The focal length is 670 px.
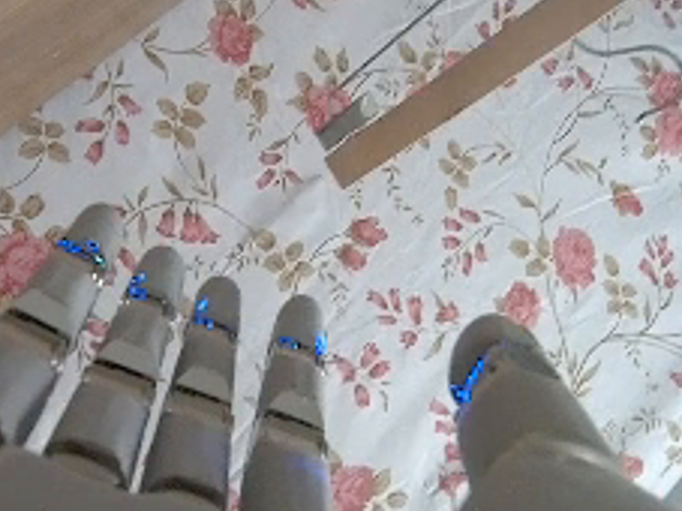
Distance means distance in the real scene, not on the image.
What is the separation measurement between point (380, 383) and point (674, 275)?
0.397 m

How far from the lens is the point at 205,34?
0.654m

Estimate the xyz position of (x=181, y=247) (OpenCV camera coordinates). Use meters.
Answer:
(-0.149, -0.006, 0.603)

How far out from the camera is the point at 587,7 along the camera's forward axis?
420mm

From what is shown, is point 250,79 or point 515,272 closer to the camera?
point 250,79

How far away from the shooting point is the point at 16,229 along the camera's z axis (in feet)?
1.769

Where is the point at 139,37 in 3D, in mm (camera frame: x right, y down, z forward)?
(-190, -185, 623)

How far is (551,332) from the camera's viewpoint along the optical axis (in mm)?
766

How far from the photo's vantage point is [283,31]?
0.693m

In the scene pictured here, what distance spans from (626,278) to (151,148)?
1.790 feet

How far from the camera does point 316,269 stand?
2.166 feet

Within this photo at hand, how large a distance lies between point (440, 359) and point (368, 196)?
16.9cm

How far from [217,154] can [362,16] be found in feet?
0.709

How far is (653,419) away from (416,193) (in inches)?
13.81

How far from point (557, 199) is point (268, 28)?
360 millimetres

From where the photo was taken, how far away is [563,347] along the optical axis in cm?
76.9

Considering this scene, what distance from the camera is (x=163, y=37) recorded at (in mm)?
634

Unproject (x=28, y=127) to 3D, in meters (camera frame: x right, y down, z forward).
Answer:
(-0.274, -0.103, 0.560)

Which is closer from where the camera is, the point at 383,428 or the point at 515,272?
the point at 383,428

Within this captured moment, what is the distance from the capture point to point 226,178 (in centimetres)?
63.6
